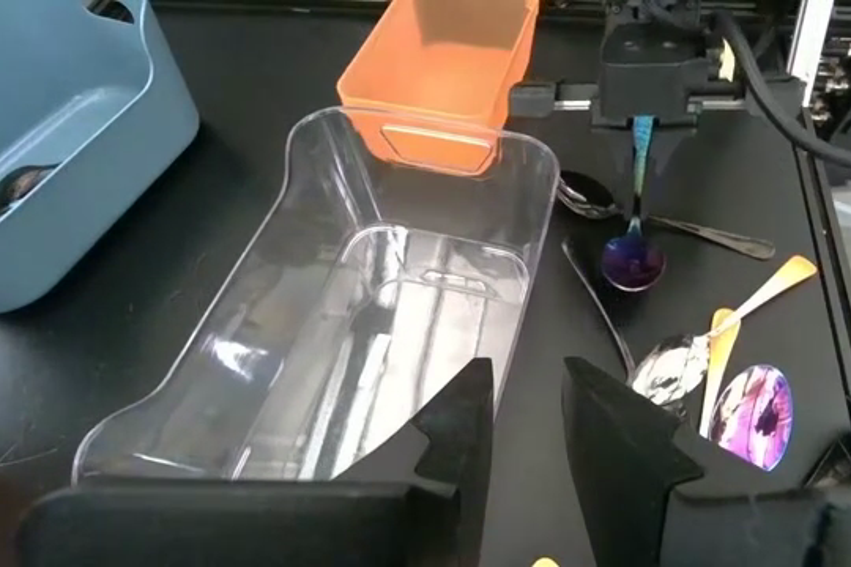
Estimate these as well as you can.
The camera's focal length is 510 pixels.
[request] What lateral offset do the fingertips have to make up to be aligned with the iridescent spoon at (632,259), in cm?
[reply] 9.8cm right.
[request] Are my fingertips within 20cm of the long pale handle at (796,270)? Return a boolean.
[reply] False
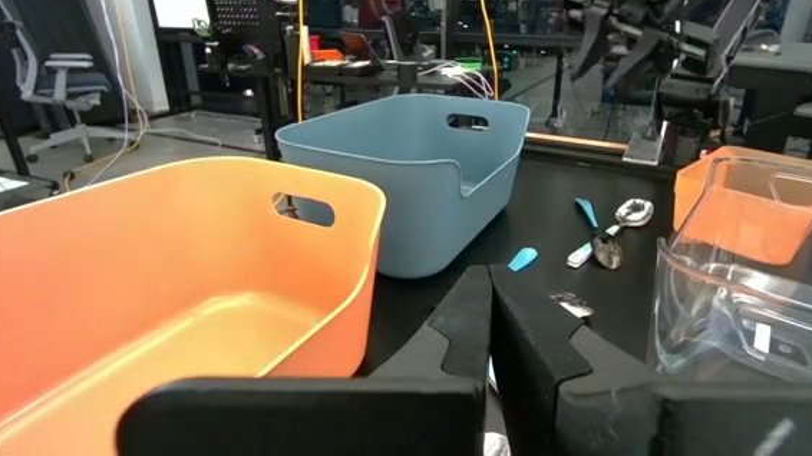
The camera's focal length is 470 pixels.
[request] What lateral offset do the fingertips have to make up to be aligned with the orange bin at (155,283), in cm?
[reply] 22.0cm left.
